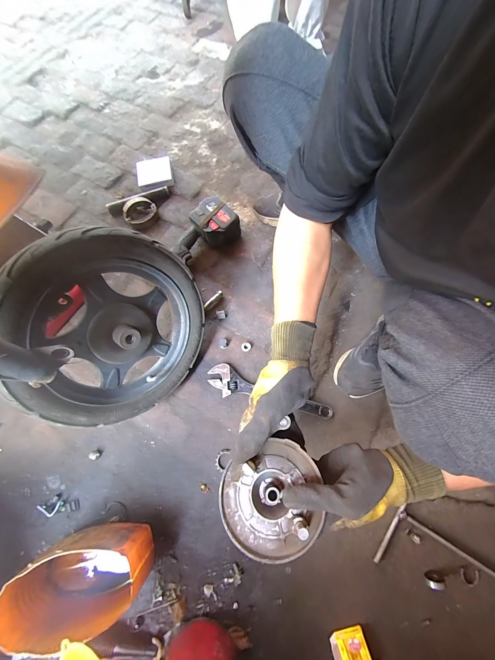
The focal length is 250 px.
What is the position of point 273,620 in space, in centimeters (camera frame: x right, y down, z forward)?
(4.7, 51.9, 44.9)

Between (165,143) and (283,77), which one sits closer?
(283,77)

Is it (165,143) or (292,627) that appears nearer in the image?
(292,627)

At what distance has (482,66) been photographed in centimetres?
14.2

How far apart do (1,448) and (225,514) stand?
23.75 inches

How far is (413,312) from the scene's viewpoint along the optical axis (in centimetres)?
27.1

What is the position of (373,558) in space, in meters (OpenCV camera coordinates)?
(0.232, 0.420, 0.464)

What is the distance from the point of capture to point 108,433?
57.0 centimetres

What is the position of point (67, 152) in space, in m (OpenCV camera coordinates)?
(-0.680, -0.672, 0.953)

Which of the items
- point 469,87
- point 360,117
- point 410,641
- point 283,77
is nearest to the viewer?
point 469,87

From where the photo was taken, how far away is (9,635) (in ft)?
1.269

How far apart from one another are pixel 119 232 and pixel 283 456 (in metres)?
0.417

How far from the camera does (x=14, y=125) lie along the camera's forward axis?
1043 millimetres

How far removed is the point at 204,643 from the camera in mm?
409

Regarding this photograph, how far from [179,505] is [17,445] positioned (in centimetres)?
39.9

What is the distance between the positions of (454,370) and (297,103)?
0.350 metres

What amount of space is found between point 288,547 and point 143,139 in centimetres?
124.3

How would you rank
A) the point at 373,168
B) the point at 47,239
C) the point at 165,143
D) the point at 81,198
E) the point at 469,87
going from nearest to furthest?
the point at 469,87 < the point at 373,168 < the point at 47,239 < the point at 81,198 < the point at 165,143

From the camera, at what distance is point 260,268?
27.88 inches

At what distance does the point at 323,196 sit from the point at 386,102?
110mm

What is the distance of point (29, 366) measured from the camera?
0.327 m

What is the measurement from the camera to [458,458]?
0.194 m
